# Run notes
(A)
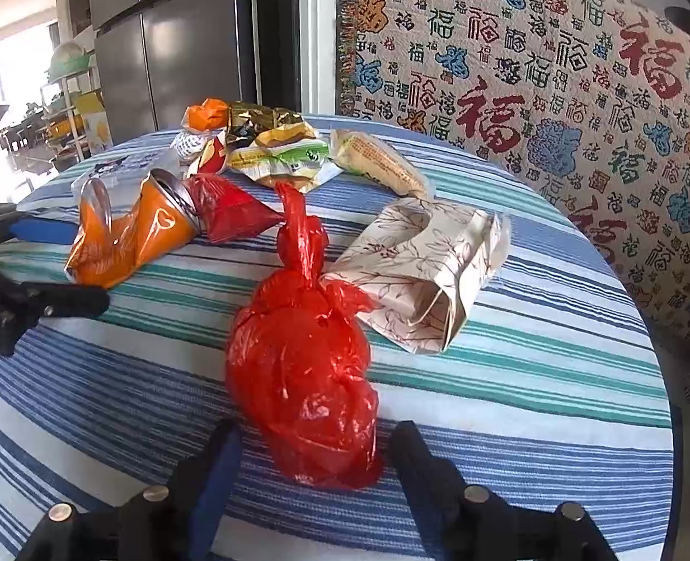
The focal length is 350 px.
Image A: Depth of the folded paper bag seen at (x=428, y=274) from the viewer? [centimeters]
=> ~13.8cm
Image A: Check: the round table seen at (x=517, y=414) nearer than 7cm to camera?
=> no
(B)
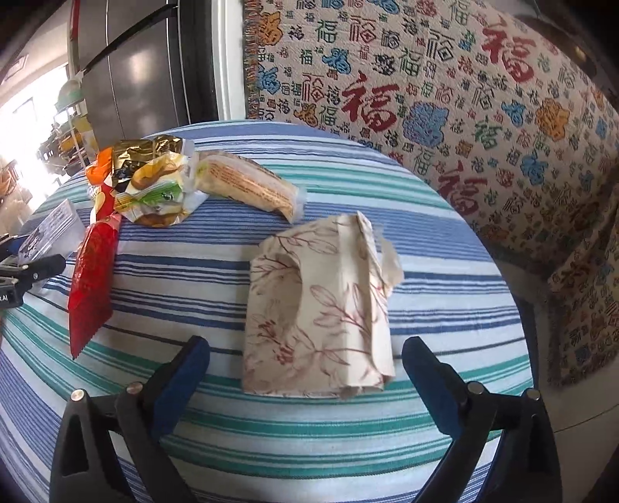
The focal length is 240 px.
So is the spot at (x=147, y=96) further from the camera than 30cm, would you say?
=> yes
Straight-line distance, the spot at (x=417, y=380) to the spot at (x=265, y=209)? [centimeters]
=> ~14.6cm
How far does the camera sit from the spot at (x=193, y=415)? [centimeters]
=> ~8.9cm
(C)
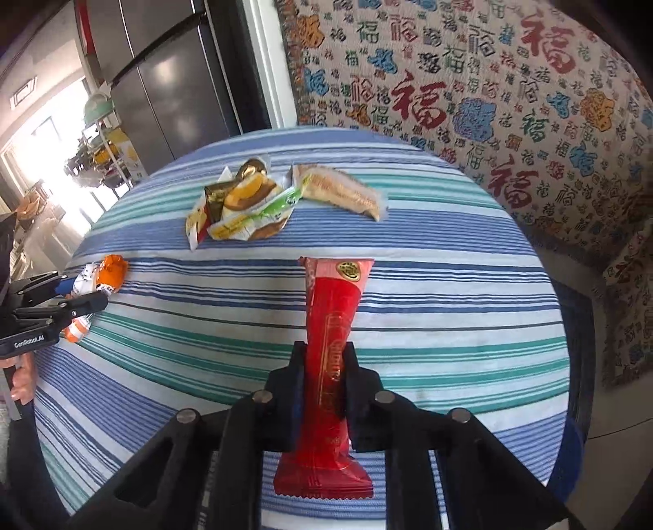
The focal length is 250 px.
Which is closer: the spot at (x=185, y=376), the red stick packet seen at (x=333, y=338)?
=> the red stick packet seen at (x=333, y=338)
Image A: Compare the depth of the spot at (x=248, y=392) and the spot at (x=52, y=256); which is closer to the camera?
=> the spot at (x=248, y=392)
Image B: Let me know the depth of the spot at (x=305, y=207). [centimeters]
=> ~18.6cm
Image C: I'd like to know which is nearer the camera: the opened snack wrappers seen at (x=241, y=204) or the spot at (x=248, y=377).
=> the spot at (x=248, y=377)
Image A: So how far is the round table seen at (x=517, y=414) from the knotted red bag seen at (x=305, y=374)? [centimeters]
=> ~10.0cm
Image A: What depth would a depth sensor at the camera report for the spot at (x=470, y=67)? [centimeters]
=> ~47.3cm
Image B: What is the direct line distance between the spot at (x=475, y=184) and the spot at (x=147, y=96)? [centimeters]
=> ~94.4cm
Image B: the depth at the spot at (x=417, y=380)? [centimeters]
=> ~8.8cm
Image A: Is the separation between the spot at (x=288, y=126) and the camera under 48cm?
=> yes
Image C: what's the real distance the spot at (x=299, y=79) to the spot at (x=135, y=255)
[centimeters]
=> ~51.3cm
